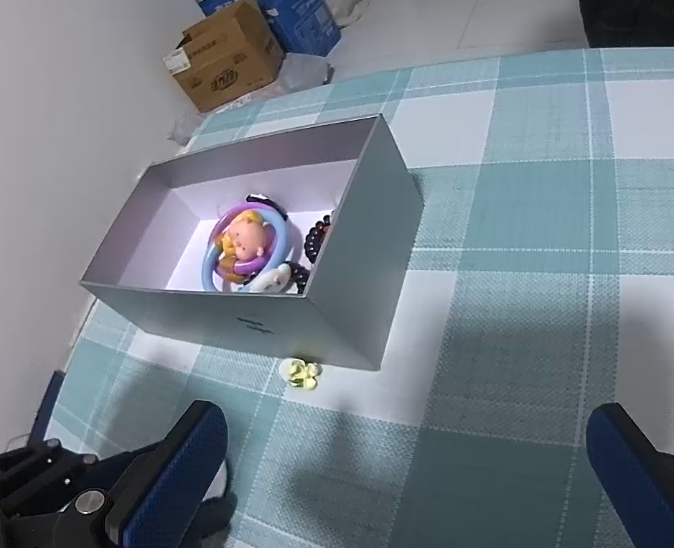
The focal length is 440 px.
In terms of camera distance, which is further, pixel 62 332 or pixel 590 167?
pixel 62 332

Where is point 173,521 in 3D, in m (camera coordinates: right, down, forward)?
(-0.036, 0.050, 0.078)

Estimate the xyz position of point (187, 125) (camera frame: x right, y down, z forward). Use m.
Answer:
(-0.448, -0.427, 1.194)

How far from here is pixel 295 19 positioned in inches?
47.22

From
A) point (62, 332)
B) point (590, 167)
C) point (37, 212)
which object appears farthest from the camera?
point (62, 332)

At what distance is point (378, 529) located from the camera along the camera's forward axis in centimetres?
15.0

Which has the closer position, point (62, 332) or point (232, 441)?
point (232, 441)

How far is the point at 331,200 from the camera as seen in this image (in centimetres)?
25.4

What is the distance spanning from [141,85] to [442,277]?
1208 millimetres

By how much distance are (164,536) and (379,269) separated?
0.139 metres

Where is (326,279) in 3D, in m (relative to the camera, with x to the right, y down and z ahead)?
(-0.004, 0.002, 0.156)

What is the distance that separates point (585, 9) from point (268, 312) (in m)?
0.462

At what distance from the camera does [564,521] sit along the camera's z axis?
120 mm

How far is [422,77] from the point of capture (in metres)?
0.307

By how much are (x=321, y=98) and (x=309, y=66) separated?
942 mm

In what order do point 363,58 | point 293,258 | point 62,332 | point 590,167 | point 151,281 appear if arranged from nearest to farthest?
point 590,167
point 293,258
point 151,281
point 62,332
point 363,58

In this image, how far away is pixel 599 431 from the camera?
0.282 feet

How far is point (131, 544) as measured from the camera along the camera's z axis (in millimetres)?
63

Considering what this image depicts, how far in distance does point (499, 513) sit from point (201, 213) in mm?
273

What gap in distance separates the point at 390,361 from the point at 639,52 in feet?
0.869

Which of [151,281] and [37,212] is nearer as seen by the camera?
[151,281]

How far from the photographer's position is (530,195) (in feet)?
0.664

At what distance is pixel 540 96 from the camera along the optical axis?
240mm
